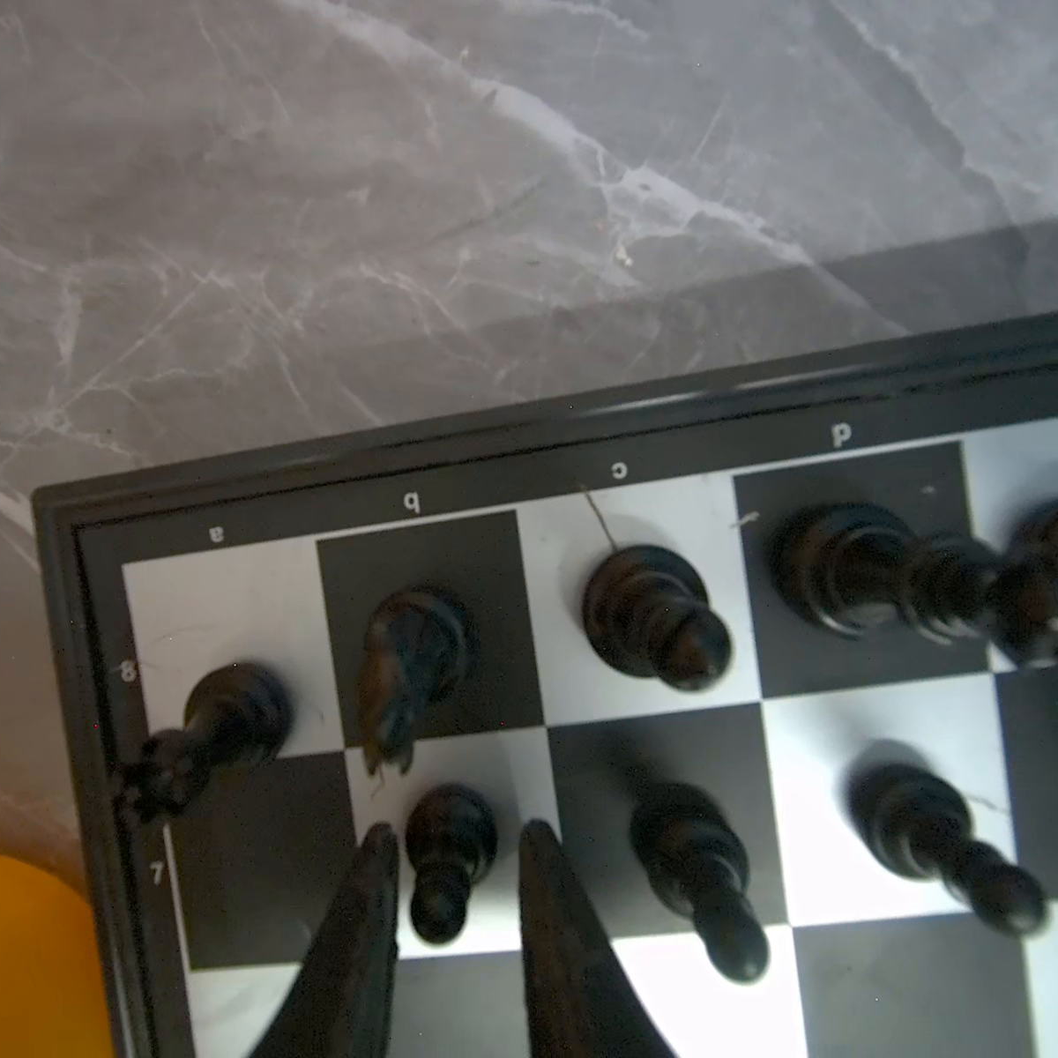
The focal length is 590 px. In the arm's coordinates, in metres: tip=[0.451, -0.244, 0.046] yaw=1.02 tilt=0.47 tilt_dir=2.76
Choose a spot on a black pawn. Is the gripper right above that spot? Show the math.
Black pawn: pixel (450, 850)
Where the gripper would land: (457, 861)
Offset right in the image ≈ -0.002 m
Offset up in the image ≈ 0.003 m
Image right, in the arm's axes = (cos(yaw), sin(yaw)) = (cos(1.02), sin(1.02)) = (0.523, 0.852)
Image up, in the arm's axes = (-sin(yaw), cos(yaw)) = (-0.852, 0.523)
Move = offset right · image right + offset up · image up = -0.002 · (0.523, 0.852) + 0.003 · (-0.852, 0.523) = (-0.004, 0.000) m
Goal = tip + move = (0.451, -0.244) + (-0.004, 0.000) = (0.447, -0.244) m
Length of the move = √((-0.004)² + 0.000²) = 0.004 m
Lined up (within 0.02 m)? 0.004 < 0.02, so yes
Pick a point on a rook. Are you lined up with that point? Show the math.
Rook: pixel (230, 711)
Where the gripper would land: (457, 861)
Offset right in the image ≈ -0.036 m
Offset up in the image ≈ 0.022 m
Image right, in the arm's axes = (cos(yaw), sin(yaw)) = (cos(1.02), sin(1.02)) = (0.523, 0.852)
Image up, in the arm's axes = (-sin(yaw), cos(yaw)) = (-0.852, 0.523)
Move = offset right · image right + offset up · image up = -0.036 · (0.523, 0.852) + 0.022 · (-0.852, 0.523) = (-0.038, -0.019) m
Goal = tip + move = (0.451, -0.244) + (-0.038, -0.019) = (0.413, -0.263) m
Length of the move = √((-0.038)² + (-0.019)²) = 0.042 m
Lined up (within 0.02 m)? 0.042 ≥ 0.02, so no
